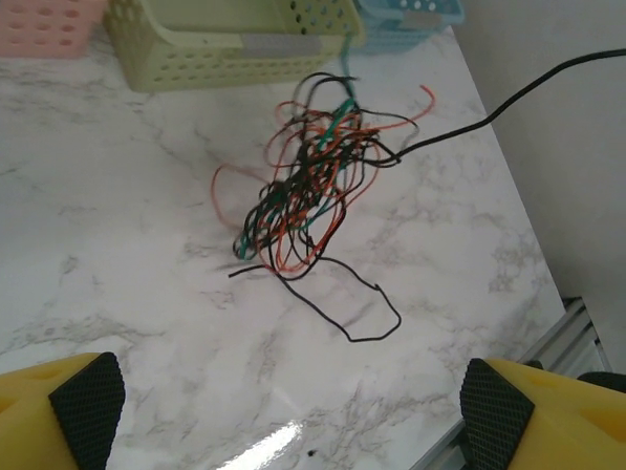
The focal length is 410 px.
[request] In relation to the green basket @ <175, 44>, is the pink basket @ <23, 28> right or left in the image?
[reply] Left
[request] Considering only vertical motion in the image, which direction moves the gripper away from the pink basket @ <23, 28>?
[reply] Down
